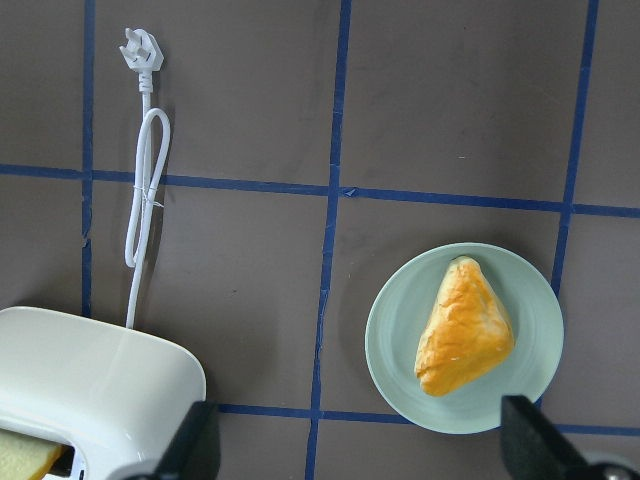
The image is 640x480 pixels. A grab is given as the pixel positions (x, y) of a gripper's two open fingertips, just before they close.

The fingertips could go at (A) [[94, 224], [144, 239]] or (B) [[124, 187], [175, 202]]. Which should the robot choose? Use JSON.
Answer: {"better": "B", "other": "off_balance"}

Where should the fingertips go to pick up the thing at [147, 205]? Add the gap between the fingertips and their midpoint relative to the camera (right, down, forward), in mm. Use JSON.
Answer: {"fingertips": [[126, 197], [172, 206]], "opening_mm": 46, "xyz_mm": [-172, -37, 464]}

